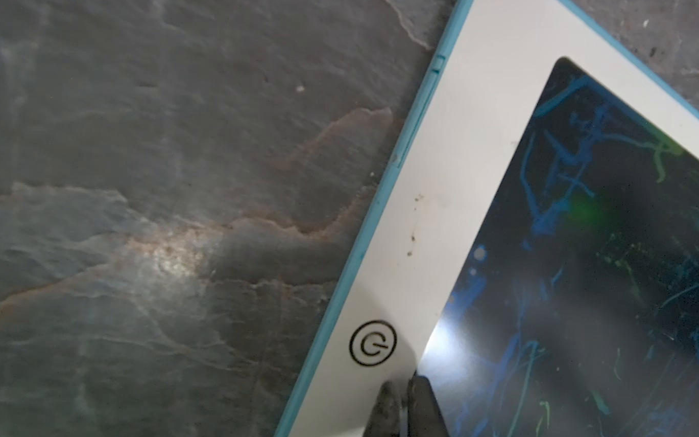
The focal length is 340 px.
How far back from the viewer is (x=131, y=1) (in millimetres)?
73

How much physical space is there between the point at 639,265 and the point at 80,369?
0.505 feet

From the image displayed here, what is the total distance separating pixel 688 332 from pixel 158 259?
17.0 centimetres

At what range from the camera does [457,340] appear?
0.10 m

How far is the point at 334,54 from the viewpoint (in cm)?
7.9

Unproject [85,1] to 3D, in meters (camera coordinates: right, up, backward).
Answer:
(-0.049, 0.038, -0.072)

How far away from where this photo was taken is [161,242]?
0.08m

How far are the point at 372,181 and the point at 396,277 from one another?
0.079ft

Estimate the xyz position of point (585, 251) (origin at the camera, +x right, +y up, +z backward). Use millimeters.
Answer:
(72, -9, -94)

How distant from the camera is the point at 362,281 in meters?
0.09

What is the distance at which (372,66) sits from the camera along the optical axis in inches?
3.14

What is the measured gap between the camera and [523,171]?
0.282 ft

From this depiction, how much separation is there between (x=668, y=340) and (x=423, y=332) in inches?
3.74

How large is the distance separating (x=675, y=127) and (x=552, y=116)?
46 mm

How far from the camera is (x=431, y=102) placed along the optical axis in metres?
0.08

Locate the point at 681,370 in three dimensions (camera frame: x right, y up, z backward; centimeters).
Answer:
(12.5, -5.4, -11.1)

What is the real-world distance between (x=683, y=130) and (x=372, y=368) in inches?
4.53

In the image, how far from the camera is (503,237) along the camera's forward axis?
9.0 centimetres
